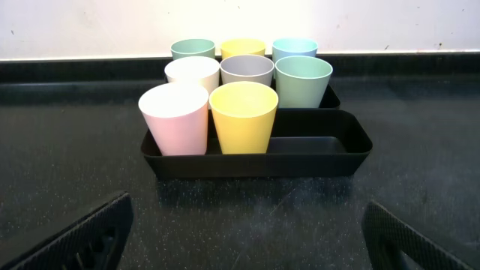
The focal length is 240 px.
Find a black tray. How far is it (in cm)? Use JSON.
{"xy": [320, 142], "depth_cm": 33.6}
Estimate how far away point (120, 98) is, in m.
0.454
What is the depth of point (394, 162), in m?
0.313
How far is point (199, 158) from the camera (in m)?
0.267
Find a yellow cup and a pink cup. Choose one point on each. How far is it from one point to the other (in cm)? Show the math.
Yellow cup: pixel (244, 100), depth ≈ 29.7 cm
Pink cup: pixel (172, 103), depth ≈ 28.9 cm
Gap across the image ≈ 8.5 cm
Depth gap = 29.7 - 28.9 = 0.8 cm
Total distance = √(gap across the image² + depth gap²) = √(8.5² + 0.8²) = 8.5 cm
